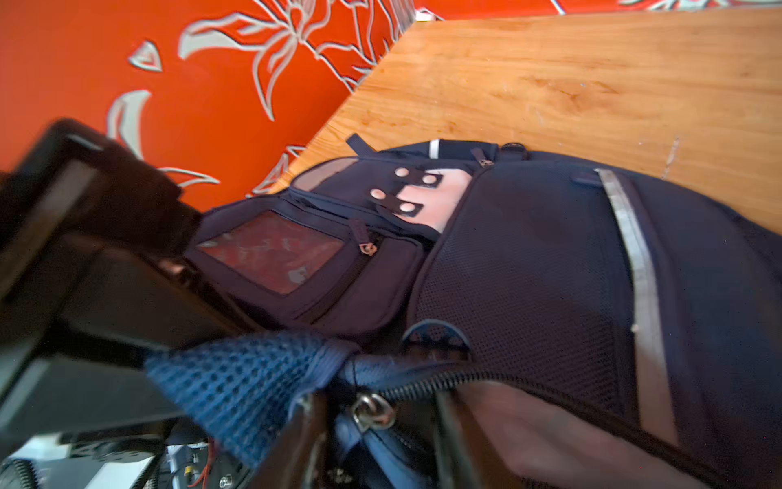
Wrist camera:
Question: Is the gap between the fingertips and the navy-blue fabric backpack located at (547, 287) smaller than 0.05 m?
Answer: No

